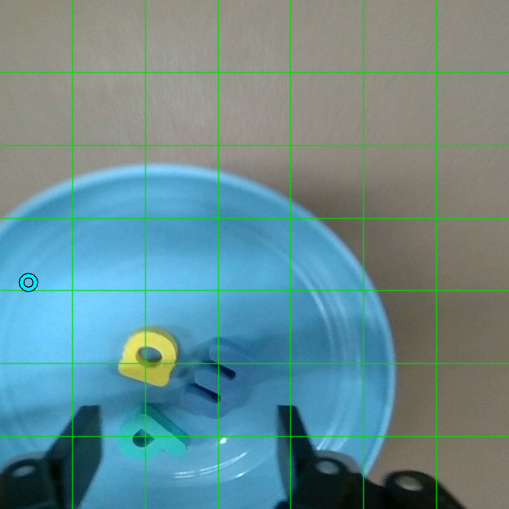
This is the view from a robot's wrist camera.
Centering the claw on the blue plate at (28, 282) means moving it 70 millimetres to the left and 53 millimetres up.
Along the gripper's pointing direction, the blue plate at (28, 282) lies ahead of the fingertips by 22 millimetres.
